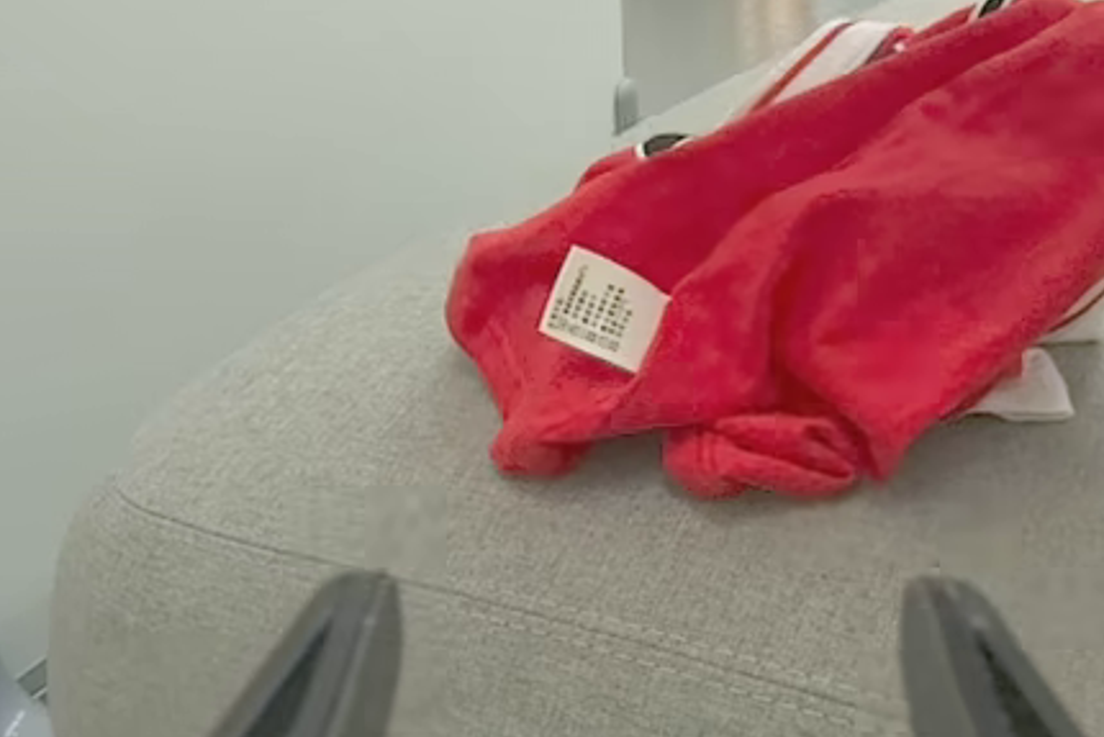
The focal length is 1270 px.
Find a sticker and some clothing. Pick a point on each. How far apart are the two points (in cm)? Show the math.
Sticker: pixel (604, 309), depth: about 33.8 cm
Clothing: pixel (786, 283), depth: about 33.5 cm
Gap in the image plane: about 4.9 cm
Depth gap = 33.8 - 33.5 = 0.3 cm
Straight-line distance = sqrt(gap in the image plane^2 + depth gap^2) = sqrt(4.9^2 + 0.3^2) = 4.9 cm
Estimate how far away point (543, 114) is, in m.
1.175
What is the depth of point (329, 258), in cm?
92.9
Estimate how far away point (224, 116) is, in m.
0.802
